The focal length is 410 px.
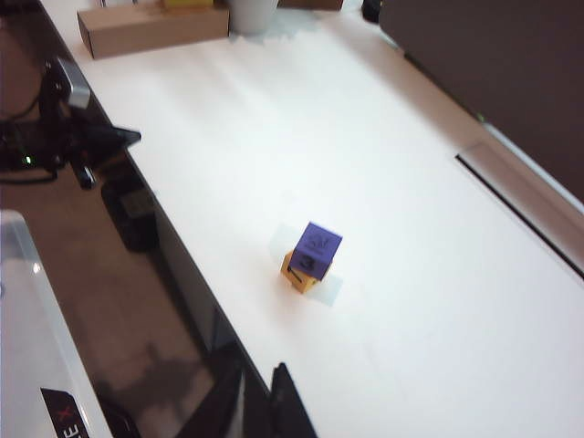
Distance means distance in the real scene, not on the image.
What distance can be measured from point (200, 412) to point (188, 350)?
1341 millimetres

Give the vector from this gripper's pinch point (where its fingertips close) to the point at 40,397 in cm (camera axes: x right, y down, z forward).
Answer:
(-28.1, 16.6, 37.4)

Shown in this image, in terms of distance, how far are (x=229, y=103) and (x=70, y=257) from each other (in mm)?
967

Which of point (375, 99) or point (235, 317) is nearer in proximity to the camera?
point (235, 317)

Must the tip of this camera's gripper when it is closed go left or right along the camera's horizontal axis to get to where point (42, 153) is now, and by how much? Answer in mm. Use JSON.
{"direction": "left", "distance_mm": 289}

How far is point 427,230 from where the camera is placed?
0.719 meters

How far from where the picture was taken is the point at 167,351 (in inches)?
51.49

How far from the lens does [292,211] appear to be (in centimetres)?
68.9

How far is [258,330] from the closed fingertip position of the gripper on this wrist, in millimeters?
484

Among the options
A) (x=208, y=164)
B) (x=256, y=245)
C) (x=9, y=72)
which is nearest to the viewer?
(x=256, y=245)

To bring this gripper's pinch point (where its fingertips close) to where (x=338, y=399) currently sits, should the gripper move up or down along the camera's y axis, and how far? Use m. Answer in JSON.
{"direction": "down", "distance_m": 0.195}

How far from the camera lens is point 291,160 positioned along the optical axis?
75.4 cm

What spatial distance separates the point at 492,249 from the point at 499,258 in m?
0.019

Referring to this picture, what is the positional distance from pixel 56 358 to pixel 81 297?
96.2 centimetres

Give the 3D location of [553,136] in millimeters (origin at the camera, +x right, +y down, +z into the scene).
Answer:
(484, -154, 788)

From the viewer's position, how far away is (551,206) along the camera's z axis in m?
0.810

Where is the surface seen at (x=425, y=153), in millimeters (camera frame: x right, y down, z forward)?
(257, -128, 831)

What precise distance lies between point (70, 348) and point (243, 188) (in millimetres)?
336

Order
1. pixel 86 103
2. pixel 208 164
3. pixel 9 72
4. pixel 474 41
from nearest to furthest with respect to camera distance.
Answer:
pixel 86 103 → pixel 208 164 → pixel 474 41 → pixel 9 72

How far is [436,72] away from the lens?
37.38 inches

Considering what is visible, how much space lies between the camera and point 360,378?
1.816 feet

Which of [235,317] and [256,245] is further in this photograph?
[256,245]

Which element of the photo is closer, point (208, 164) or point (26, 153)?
point (26, 153)

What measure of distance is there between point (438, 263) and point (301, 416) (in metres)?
0.647

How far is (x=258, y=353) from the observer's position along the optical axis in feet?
1.792

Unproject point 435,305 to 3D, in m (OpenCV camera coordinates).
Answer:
(0.212, 0.134, 0.638)

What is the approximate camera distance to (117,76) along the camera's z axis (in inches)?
31.24
